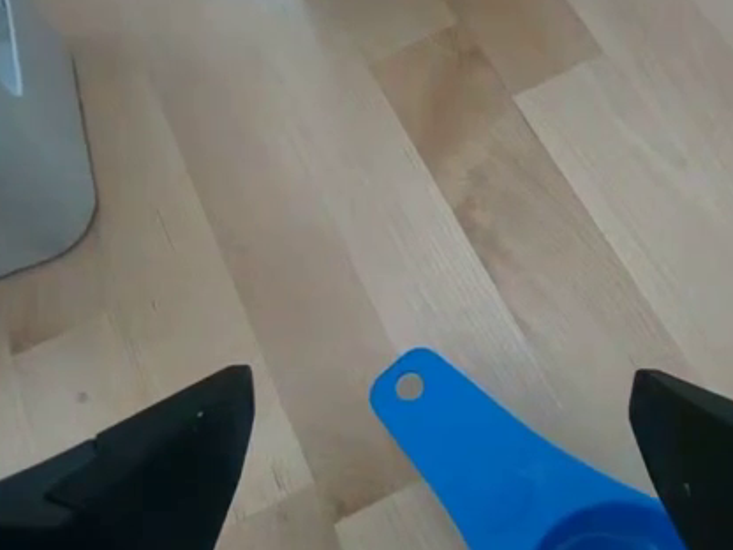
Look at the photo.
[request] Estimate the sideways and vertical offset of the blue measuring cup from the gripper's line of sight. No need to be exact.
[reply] Shift 0.04 m to the right and 0.08 m down.
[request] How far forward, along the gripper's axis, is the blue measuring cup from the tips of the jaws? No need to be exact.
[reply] Looks like 0.04 m.
